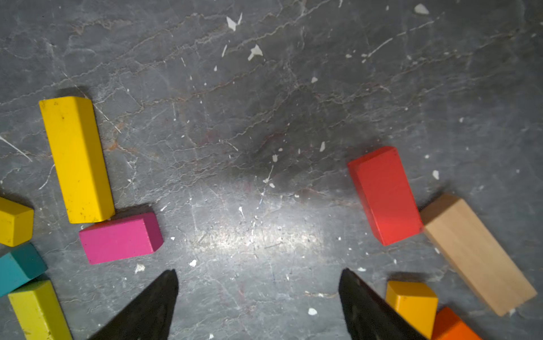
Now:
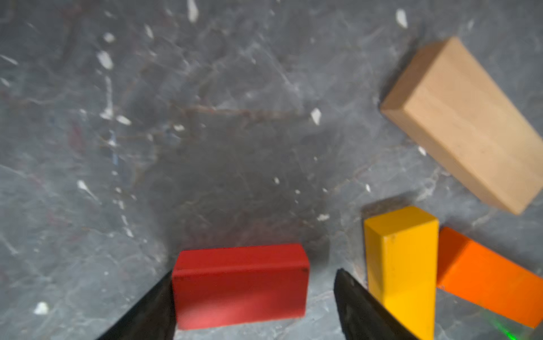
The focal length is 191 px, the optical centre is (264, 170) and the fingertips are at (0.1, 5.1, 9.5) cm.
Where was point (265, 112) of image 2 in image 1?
[344, 201]
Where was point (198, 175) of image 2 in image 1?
[297, 221]
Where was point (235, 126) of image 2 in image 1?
[325, 204]
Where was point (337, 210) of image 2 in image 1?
[371, 268]
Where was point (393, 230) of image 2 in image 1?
[406, 294]
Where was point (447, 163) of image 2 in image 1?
[452, 264]
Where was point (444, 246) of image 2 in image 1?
[442, 319]
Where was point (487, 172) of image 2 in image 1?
[476, 279]
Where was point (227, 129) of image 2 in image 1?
[321, 204]
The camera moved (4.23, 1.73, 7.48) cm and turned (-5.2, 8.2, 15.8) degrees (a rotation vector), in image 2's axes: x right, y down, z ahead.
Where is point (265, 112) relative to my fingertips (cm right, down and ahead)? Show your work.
Same point in image 1: (344, 201)
Lens distortion: small, but non-square pixels can throw off triangulation
Depth ≈ 8.2 cm
Right of the camera ≈ 0.0 cm
Down from the camera ≈ -2.3 cm
From the fingertips = (right, down, depth) - fingertips = (0.0, -2.3, 8.2) - (0.1, 5.1, 9.5) = (-0.1, -7.4, -1.3) cm
Between the fingers? no
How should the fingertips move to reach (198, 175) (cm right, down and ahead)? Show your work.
Same point in image 1: (297, 221)
Lens distortion: small
Corrected for the turn = (297, 221) rotated by (5.2, -8.2, -15.8) degrees = (279, 195)
Parallax in x = 279 - 198 = 81 px
Pixels from centre = 279 - 264 = 15 px
Depth = (focal length * move right - pixels from centre * move ahead) / parallax = (191 * 4.23 - 15 * 7.48) / 81 = (807.93 - 112.2) / 81 = 695.73 / 81 = 8.6 cm
Right of the camera = (x - centre x) * depth / focal length = (198 - 264) * 8.6 / 191 = -3.0 cm
Down from the camera = (y - centre y) * depth / focal length = (175 - 170) * 8.6 / 191 = 0.2 cm
From the fingertips = (right, down, depth) - fingertips = (-3.0, 0.2, 8.6) - (0.1, 5.1, 9.5) = (-3.1, -4.9, -0.9) cm
Between the fingers? no
